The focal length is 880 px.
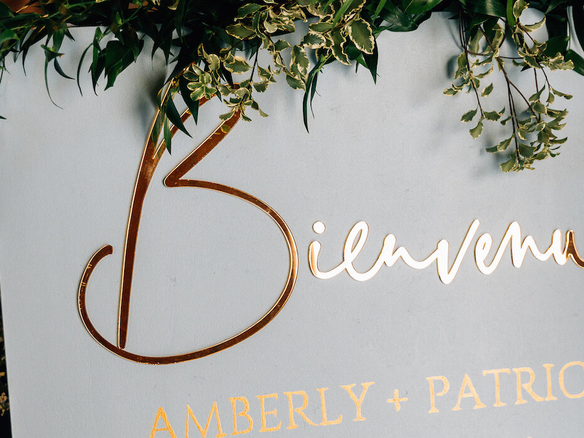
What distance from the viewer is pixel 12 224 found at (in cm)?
83

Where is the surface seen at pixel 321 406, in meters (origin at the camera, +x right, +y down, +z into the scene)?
(0.03, 0.19, 0.90)

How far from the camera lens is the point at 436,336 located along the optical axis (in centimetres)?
93

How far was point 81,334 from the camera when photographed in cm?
85

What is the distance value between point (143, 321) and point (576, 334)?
47 cm

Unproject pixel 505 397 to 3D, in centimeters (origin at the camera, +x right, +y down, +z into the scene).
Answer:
(23, 19, 95)

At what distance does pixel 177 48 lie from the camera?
0.87m

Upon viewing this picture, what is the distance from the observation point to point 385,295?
0.91 metres

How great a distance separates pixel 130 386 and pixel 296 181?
0.86 feet

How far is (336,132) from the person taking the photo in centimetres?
89

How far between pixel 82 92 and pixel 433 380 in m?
0.46

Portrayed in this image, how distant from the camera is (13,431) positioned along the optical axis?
83 centimetres

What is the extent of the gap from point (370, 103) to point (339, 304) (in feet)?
0.68

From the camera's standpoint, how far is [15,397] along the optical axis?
84cm

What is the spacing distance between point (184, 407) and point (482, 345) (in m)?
0.32

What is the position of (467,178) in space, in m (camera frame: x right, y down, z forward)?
(0.19, -0.04, 0.93)

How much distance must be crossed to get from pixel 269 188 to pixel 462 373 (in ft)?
0.95

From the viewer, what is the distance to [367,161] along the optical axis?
90 centimetres
